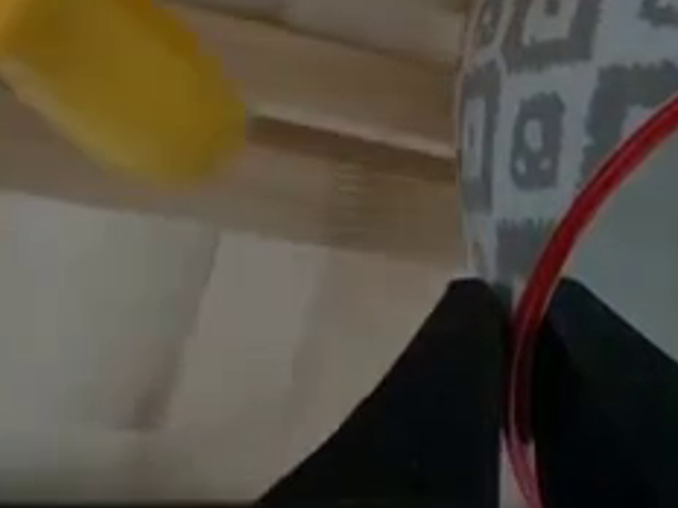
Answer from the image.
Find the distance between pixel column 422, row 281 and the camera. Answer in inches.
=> 16.5 in
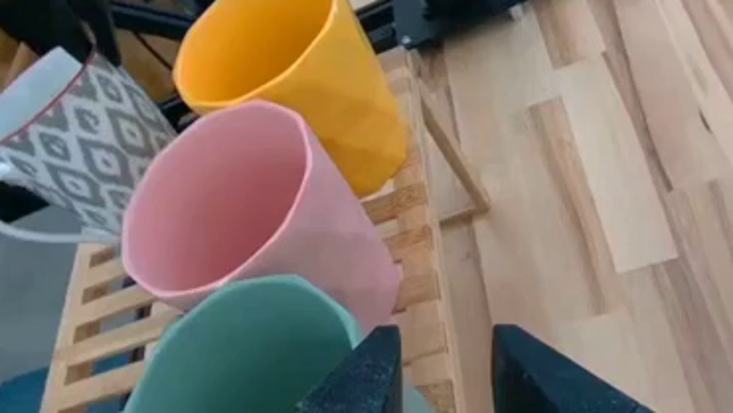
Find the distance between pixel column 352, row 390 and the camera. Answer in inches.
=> 3.1 in
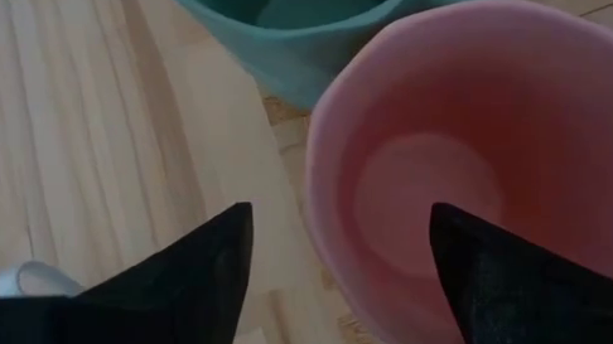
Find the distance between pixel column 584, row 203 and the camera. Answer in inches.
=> 4.8 in
